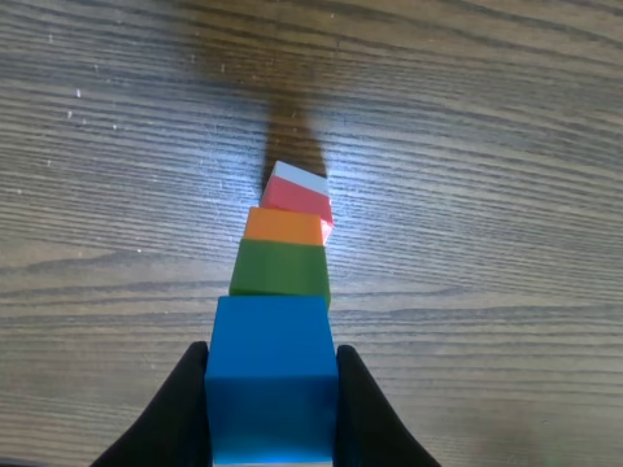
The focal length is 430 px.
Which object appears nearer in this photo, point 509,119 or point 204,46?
point 204,46

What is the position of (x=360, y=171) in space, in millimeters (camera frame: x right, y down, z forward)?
(22, -29, 201)

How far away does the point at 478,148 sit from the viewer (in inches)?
7.81

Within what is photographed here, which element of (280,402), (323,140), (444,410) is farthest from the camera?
(444,410)

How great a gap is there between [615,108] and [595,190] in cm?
3.7

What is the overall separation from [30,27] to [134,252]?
10.9 cm

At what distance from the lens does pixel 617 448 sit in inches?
11.77

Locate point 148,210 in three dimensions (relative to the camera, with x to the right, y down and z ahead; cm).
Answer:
(-8.1, -1.1, 20.4)

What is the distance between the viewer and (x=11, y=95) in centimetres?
17.6

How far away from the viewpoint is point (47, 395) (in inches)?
10.17

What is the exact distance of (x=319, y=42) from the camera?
0.17 m

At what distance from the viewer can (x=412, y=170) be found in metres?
0.20

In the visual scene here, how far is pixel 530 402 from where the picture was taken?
0.902 ft

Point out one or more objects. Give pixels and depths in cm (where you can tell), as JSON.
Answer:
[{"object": "orange cube", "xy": [286, 226]}, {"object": "blue cube", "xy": [269, 388], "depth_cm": 7.8}, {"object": "white cube", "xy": [300, 175], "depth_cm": 18.8}, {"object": "green cube", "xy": [279, 270]}]

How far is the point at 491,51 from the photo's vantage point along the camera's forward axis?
180 millimetres

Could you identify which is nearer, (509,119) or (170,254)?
(509,119)

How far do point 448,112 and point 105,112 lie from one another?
0.15 m

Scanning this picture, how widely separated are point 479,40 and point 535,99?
0.04 metres
